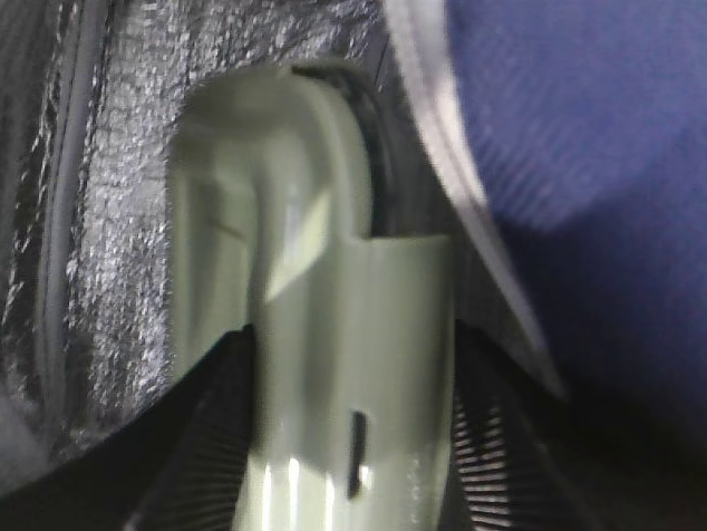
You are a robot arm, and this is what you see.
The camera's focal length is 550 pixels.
the surface at column 522, row 428-the surface at column 201, row 341 closer to camera = surface at column 522, row 428
the surface at column 337, row 133-the surface at column 123, row 507 closer to camera = surface at column 123, row 507
the surface at column 371, row 330-the surface at column 77, row 475 closer to camera = surface at column 77, row 475
